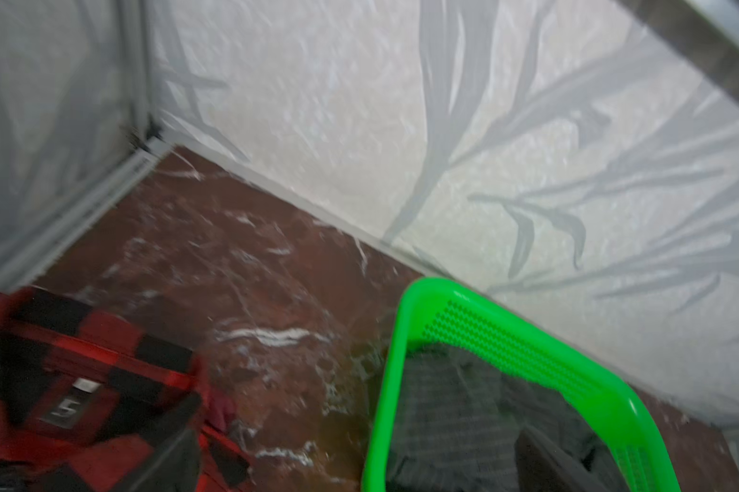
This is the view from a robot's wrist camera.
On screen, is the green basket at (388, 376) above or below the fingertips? above
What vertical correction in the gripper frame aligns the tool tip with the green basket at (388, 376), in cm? down by 12.5cm
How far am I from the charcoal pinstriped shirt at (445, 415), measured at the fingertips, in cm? roughly 28.5cm
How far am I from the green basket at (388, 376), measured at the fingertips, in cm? roughly 20.2cm
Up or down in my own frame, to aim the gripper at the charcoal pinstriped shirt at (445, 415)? down
